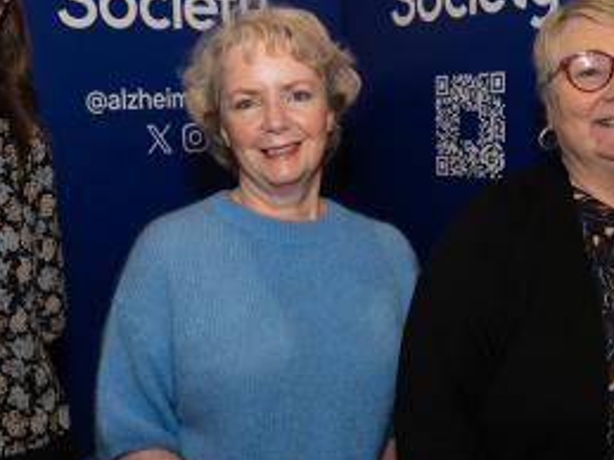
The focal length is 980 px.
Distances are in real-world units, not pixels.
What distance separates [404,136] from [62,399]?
1.40 metres

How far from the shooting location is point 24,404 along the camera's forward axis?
155cm

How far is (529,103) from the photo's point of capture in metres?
2.31

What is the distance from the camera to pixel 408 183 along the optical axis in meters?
2.75

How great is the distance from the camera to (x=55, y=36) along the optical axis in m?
2.47

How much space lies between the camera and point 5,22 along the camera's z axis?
1702mm

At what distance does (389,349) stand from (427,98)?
120 cm

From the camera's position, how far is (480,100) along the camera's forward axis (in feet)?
8.08

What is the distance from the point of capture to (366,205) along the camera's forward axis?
2930 mm

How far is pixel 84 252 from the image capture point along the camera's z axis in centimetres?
255

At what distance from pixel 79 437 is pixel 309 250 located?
4.01 feet

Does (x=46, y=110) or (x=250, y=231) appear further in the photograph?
(x=46, y=110)

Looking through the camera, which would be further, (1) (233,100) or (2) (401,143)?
(2) (401,143)

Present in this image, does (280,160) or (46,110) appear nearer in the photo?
(280,160)

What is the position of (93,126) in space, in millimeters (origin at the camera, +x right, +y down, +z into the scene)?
(-549, -264, 2545)

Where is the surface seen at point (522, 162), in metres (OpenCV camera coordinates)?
(0.51, -0.16, 2.33)

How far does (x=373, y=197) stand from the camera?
9.50 feet

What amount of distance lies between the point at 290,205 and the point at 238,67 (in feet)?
0.79

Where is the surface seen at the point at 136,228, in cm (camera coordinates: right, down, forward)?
(-46, 0, 264)

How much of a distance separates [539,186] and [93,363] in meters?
1.44

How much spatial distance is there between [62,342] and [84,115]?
59cm
